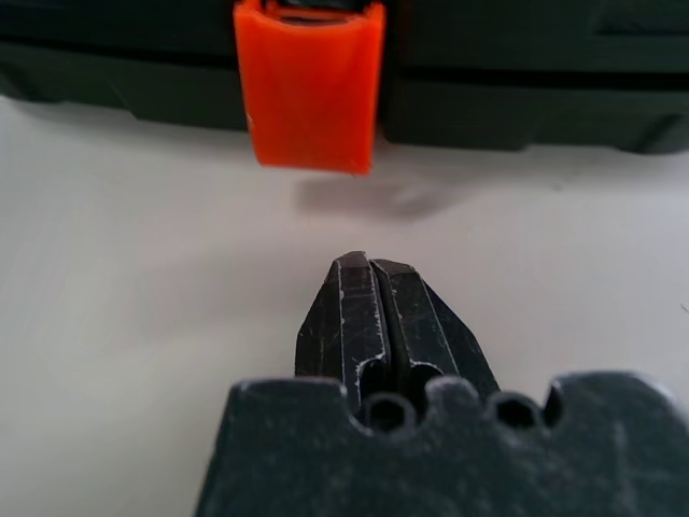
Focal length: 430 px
sensor-to-point at 670,137 distance - 12.1 cm
true distance the point at 434,369 to the point at 255,70 - 6.5 cm
the point at 448,210 range from camera - 12.1 cm
depth to the point at 419,232 - 11.6 cm
est. distance the point at 670,137 to the point at 403,306 - 10.4 cm
